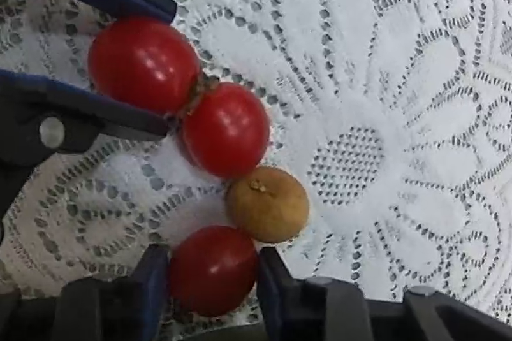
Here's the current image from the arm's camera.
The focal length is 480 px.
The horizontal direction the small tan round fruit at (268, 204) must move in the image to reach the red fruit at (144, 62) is left.
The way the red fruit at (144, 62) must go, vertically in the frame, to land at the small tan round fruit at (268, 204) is down.
